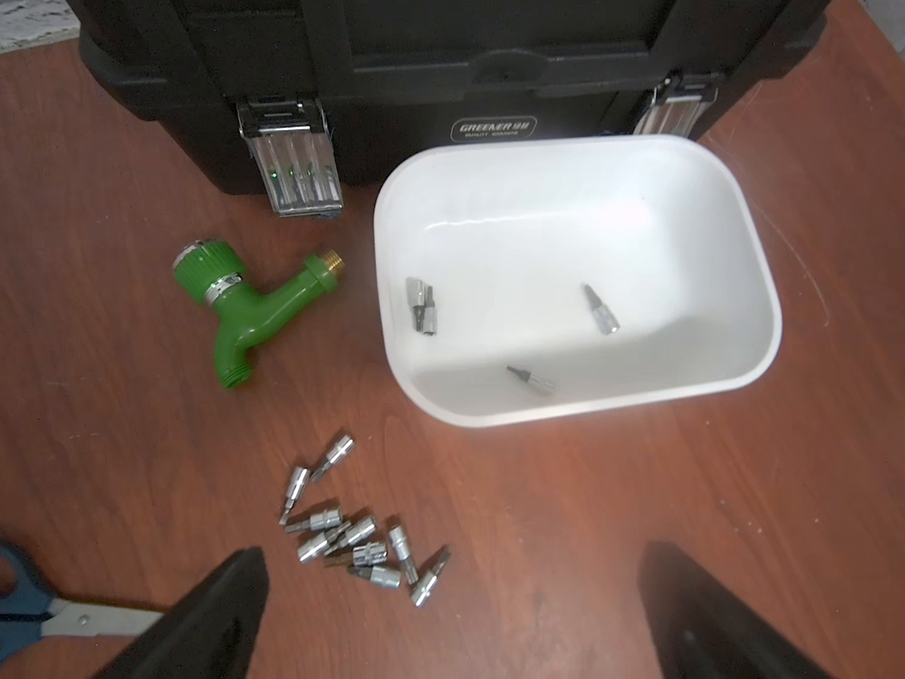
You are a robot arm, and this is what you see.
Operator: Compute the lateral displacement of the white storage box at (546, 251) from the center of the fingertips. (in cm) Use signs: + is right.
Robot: 6.9
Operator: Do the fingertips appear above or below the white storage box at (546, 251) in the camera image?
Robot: below
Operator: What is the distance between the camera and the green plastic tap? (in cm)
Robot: 26.1
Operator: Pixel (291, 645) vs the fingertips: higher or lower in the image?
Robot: lower
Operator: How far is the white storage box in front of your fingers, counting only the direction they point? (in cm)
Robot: 24.5
